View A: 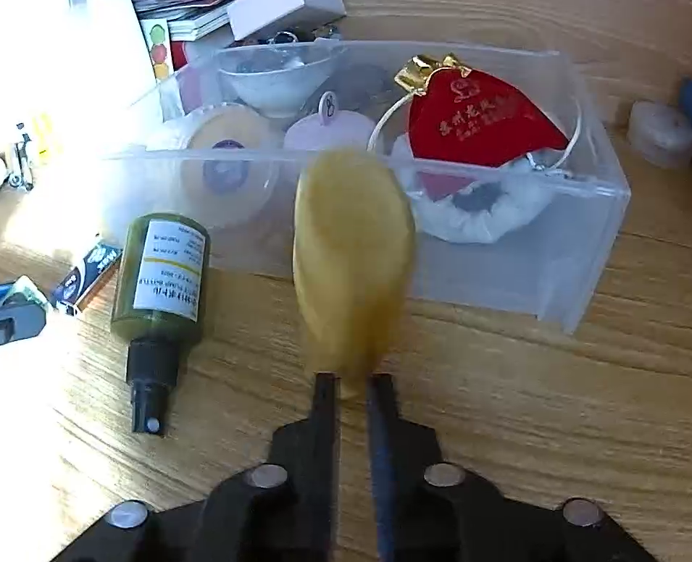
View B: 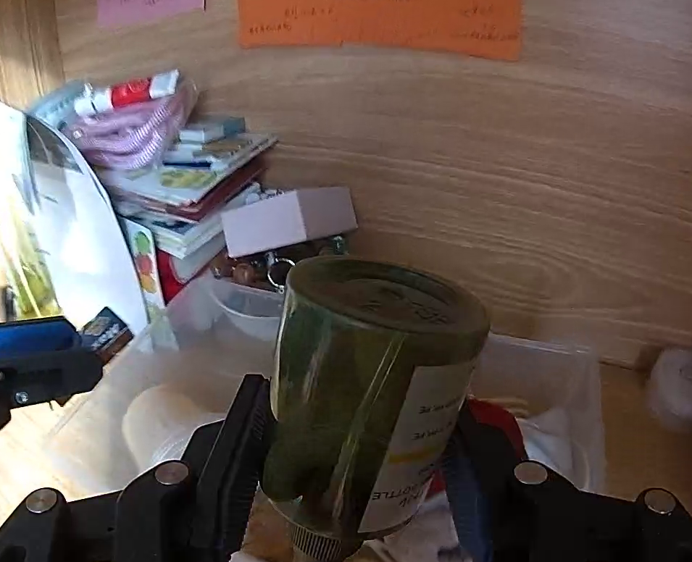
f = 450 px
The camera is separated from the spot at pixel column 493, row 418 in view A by 161 mm.
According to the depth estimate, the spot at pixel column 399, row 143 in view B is 304 mm from the camera.
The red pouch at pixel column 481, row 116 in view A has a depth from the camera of 192 mm.
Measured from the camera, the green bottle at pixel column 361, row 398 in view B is 82 mm away.
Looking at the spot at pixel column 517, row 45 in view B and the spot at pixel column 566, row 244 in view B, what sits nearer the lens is the spot at pixel column 517, row 45 in view B.
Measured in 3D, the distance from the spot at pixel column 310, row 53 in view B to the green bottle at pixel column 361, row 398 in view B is 282 mm.
